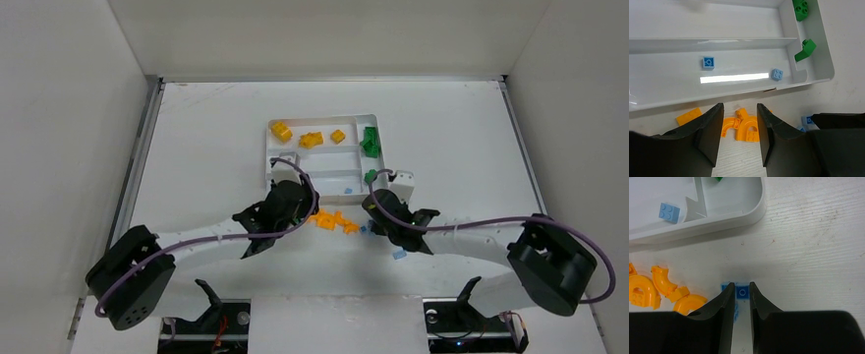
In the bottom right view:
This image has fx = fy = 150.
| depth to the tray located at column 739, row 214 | 110mm |
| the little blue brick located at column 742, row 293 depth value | 160mm |
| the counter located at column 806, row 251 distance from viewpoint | 147mm |
